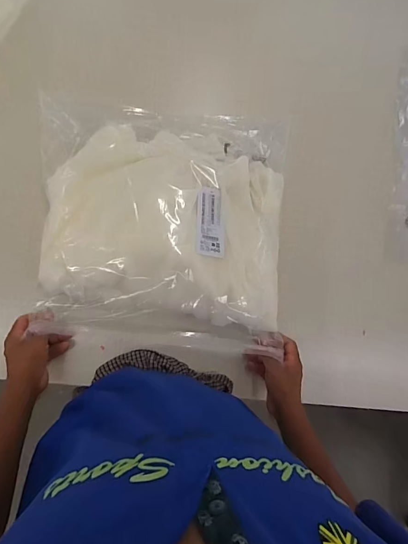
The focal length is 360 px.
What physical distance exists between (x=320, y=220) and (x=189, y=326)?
32.7 cm

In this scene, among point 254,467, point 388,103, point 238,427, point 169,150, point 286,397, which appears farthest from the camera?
point 388,103

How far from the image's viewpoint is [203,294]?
0.573 metres

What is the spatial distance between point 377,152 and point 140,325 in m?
0.571

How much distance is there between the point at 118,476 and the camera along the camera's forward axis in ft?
0.865

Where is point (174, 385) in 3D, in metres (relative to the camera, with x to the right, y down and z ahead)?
(-0.036, 0.138, 0.442)

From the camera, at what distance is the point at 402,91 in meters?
0.740

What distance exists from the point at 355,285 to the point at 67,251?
20.66 inches

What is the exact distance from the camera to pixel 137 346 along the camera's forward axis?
2.055 ft

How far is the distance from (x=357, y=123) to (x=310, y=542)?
73.5 cm

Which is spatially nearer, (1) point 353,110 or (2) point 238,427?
(2) point 238,427

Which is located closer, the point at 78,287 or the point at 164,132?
the point at 78,287

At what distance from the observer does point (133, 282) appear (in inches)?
22.19

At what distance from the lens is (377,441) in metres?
1.412

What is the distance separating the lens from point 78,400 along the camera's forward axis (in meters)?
0.497

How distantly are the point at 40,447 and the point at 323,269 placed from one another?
55.0 centimetres

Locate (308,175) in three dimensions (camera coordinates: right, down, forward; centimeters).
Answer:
(20.5, -19.1, 71.6)

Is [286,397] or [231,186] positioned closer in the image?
[286,397]

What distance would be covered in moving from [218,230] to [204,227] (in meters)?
0.025

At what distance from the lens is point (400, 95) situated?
74.0 cm

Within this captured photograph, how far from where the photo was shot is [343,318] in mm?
690

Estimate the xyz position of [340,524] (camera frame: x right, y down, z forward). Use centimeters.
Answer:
(9.4, 17.5, 25.8)

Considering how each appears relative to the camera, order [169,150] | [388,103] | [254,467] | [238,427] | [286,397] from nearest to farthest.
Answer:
[254,467]
[238,427]
[286,397]
[169,150]
[388,103]
